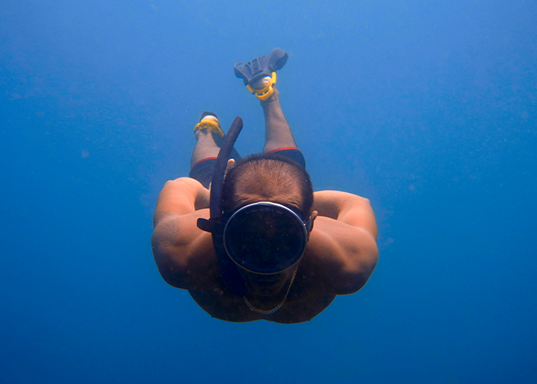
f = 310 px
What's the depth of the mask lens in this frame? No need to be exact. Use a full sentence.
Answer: The distance from the camera to the mask lens is 54 cm.
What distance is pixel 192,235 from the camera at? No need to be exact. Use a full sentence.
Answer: The distance between the lens and pixel 192,235 is 69 cm.
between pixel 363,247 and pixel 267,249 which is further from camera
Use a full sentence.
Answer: Between pixel 363,247 and pixel 267,249, the object deeper in the scene is pixel 363,247.
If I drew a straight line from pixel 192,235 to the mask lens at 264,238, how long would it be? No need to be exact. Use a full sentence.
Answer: As the crow flies, pixel 192,235 to the mask lens at 264,238 is 22 cm.
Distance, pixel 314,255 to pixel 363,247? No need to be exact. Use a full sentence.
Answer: Between pixel 314,255 and pixel 363,247, the distance is 13 cm.
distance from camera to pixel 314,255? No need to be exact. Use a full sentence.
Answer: Measured from the camera, pixel 314,255 is 70 cm away.
